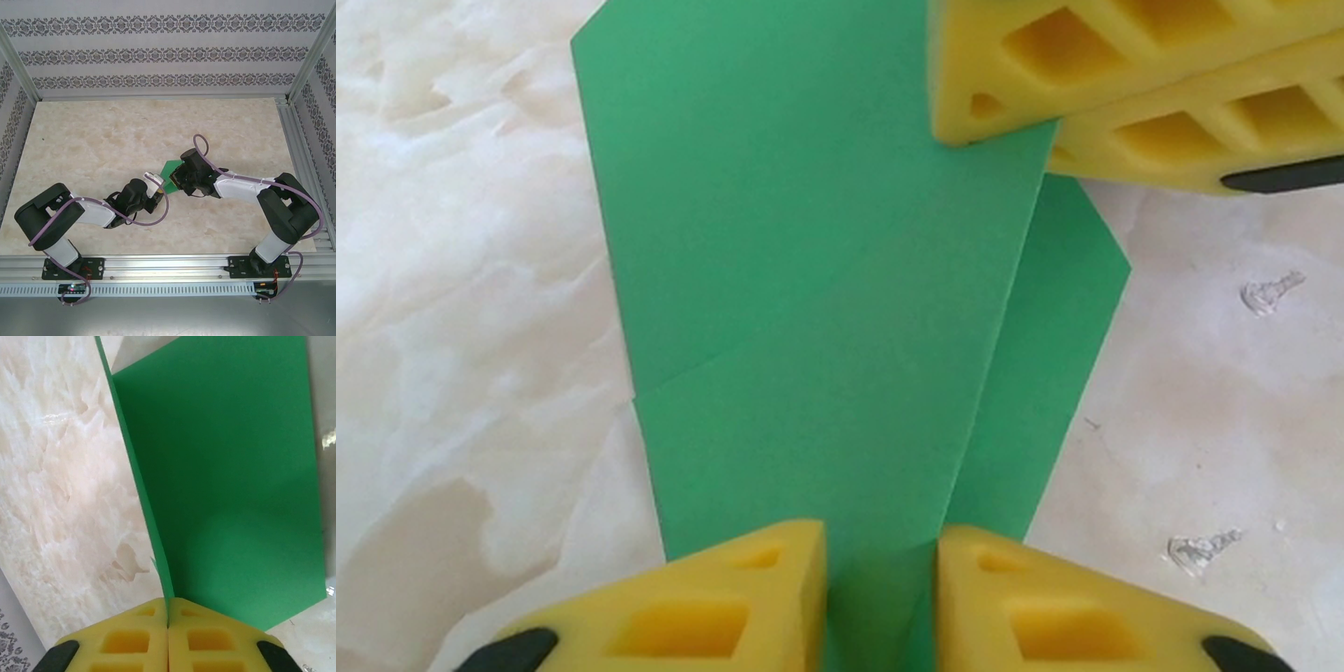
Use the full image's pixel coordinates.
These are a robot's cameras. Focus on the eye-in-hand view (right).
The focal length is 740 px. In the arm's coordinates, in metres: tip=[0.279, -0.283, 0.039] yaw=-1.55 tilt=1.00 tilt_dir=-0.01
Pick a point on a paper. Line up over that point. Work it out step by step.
Paper: pixel (812, 246)
Spot straight below the gripper: (881, 560)
Error right in the image: about -0.011 m
Error up in the image: about 0.048 m
Image right, in the arm's axes = (cos(yaw), sin(yaw)) = (cos(-1.55), sin(-1.55)) = (0.021, -1.000)
Image up, in the arm's axes = (-sin(yaw), cos(yaw)) = (1.000, 0.021)
Move = error right * image right + error up * image up = -0.011 * (0.021, -1.000) + 0.048 * (1.000, 0.021) = (0.048, 0.012) m
Goal = tip + move = (0.279, -0.283) + (0.048, 0.012) = (0.327, -0.271) m
Length of the move = sqrt(0.048^2 + 0.012^2) = 0.049 m
Already lined up (within 0.02 m)? 0.049 >= 0.02, so no
